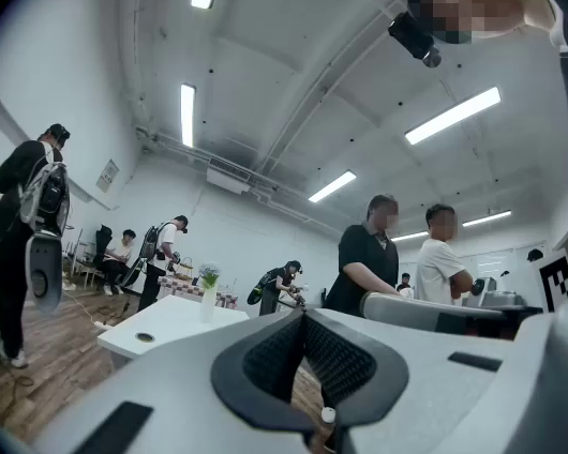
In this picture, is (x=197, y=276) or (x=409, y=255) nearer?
(x=197, y=276)

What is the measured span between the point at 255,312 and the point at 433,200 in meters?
5.748

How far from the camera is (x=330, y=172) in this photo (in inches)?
146.60

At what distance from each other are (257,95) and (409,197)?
14.378 feet

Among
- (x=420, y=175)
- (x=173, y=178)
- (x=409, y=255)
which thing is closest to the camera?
(x=420, y=175)

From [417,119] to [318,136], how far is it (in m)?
1.786

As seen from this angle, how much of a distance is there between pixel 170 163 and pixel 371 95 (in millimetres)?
4456

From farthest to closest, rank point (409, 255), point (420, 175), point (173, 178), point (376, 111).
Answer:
point (409, 255) → point (173, 178) → point (420, 175) → point (376, 111)

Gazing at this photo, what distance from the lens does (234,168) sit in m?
3.350

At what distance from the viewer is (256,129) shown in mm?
2825

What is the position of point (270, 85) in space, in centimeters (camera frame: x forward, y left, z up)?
(199.3, 25.4, 211.6)

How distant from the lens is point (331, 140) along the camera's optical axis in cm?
285.5

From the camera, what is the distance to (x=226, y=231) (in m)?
3.887

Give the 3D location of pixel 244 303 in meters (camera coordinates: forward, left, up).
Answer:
(3.687, 0.978, -1.846)

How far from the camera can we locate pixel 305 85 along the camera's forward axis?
1.892m

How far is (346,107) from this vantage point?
214.5 centimetres

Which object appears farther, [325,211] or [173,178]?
[325,211]

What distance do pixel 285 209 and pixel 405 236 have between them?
12.251 ft

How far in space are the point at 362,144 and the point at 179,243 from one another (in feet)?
14.424

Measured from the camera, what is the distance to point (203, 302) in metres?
0.801

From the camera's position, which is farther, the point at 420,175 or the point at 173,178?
the point at 173,178

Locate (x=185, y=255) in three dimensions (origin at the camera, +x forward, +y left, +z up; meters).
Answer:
(3.412, 2.230, -0.623)

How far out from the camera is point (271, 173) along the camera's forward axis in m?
4.226
